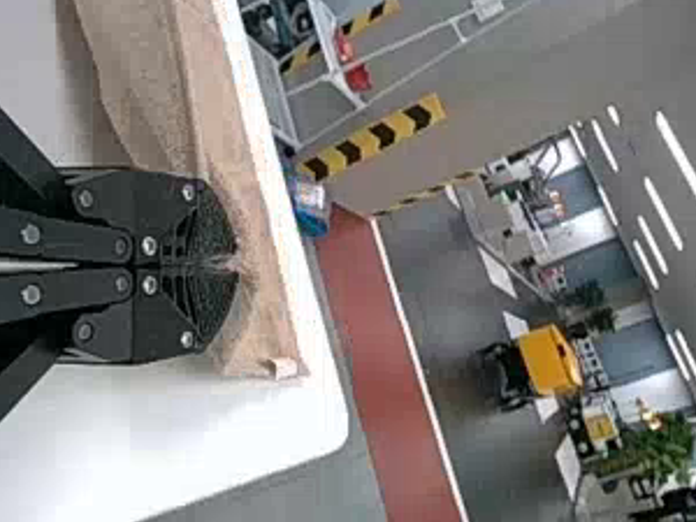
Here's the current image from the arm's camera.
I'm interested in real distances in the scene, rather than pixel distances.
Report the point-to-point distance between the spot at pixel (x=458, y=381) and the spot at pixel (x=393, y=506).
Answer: around 166 cm
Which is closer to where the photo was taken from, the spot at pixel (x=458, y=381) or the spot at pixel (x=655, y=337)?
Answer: the spot at pixel (x=458, y=381)
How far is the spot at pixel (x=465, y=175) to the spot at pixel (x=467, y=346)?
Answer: around 182 cm
